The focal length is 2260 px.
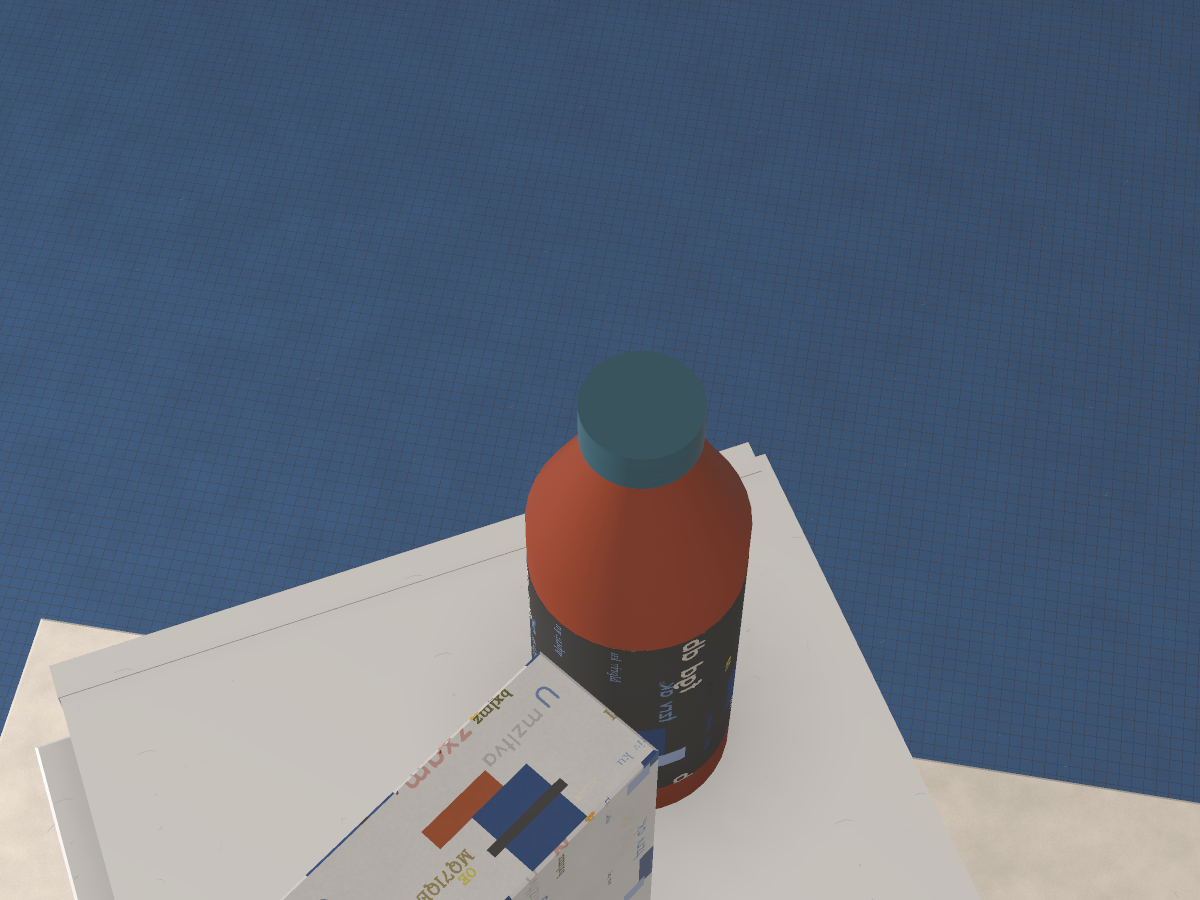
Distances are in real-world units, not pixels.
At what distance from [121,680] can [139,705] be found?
0.01 meters

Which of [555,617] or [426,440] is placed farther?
[426,440]

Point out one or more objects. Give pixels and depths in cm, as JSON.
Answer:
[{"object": "bottle", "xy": [644, 562], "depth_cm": 54.0}]

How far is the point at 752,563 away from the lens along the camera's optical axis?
0.69 metres

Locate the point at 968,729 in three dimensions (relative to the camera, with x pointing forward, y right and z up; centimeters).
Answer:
(224.2, 36.6, -27.8)

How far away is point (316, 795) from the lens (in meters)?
0.65

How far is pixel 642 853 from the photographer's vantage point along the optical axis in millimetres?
515

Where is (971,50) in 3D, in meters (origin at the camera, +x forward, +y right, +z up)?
(2.712, 0.447, 0.480)

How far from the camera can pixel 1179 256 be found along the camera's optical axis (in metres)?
2.55

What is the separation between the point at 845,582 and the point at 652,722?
1.75 meters

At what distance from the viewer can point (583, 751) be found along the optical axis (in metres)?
0.47

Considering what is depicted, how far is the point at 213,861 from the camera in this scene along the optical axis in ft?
2.11

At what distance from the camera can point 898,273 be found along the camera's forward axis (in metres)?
2.54

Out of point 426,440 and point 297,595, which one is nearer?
point 297,595

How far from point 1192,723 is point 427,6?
49.08 inches

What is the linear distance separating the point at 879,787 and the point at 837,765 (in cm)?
1.4

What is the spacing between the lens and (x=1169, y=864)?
134.2 cm
